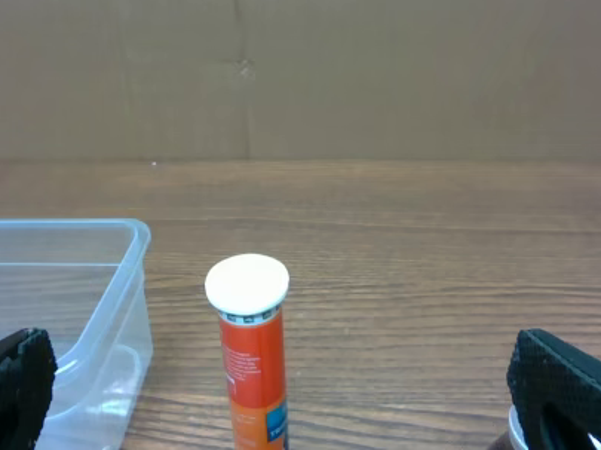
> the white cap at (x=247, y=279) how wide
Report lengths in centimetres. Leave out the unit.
3.3
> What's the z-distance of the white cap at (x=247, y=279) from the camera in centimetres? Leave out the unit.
19.8
